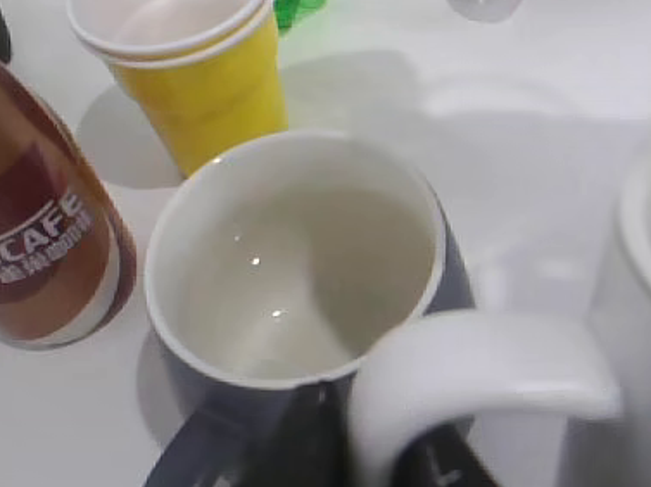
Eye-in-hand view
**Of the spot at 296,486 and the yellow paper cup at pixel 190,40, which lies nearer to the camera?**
the spot at 296,486

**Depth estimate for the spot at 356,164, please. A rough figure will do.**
23 centimetres

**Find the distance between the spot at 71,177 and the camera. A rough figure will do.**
27 centimetres

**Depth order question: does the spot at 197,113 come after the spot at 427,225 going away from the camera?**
yes

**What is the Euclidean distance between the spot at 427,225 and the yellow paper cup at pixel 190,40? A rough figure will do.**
10 centimetres

